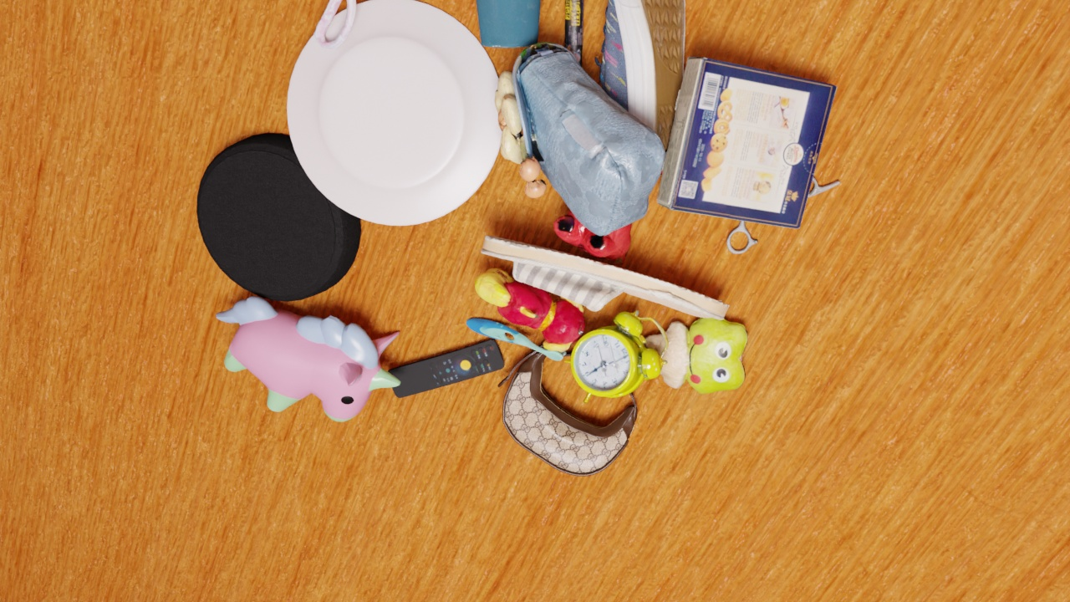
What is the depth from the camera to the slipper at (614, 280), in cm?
82.9
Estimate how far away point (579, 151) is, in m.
0.69
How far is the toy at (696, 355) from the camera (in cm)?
87.0
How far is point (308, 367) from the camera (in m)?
0.88
